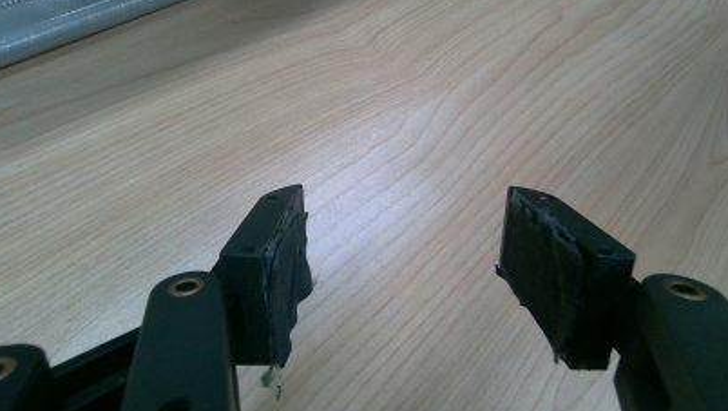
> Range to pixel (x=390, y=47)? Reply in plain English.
Pixel (x=390, y=47) appears at a camera distance of 21.5 cm.
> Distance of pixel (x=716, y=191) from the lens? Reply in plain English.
From the lens, pixel (x=716, y=191) is about 21.9 cm away.
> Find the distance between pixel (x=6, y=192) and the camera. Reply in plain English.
From the look of it, pixel (x=6, y=192) is 14.0 cm from the camera.
